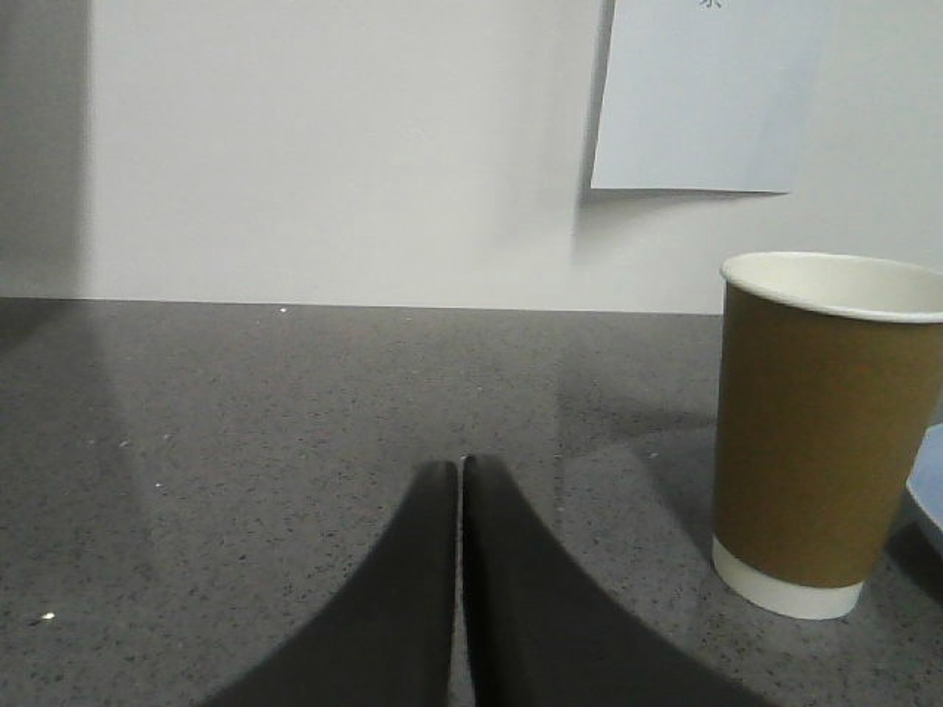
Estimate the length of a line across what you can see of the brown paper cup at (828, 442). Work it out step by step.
Actual size: about 14.7 cm
Edge pixels: (822, 618), (835, 254)
Size in the image = sqrt((835 - 822)^2 + (618 - 254)^2) = 364 px
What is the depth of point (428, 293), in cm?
67.0
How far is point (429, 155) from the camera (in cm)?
62.8
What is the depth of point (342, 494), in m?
0.35
